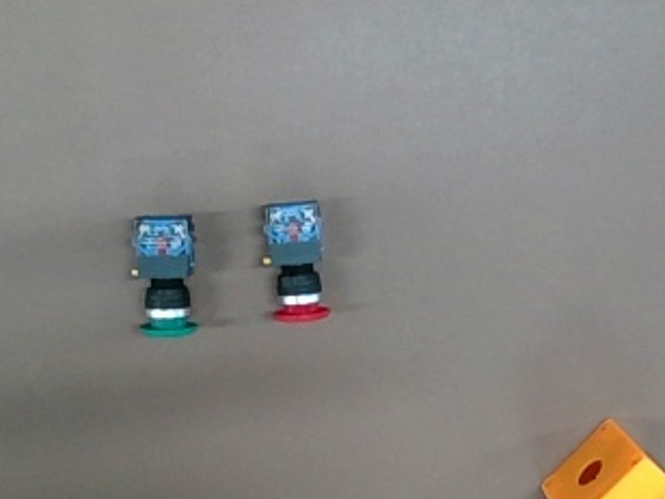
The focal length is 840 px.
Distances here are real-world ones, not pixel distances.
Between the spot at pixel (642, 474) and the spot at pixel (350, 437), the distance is 20.1 centimeters.
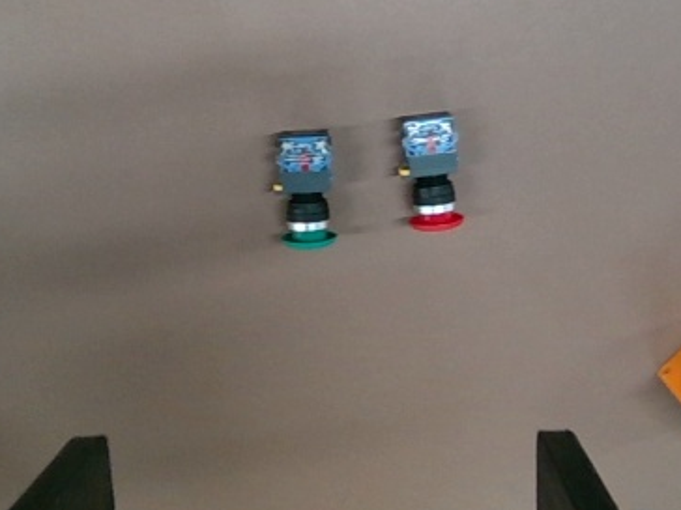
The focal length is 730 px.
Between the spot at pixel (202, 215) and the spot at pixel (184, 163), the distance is 4.0 centimeters.
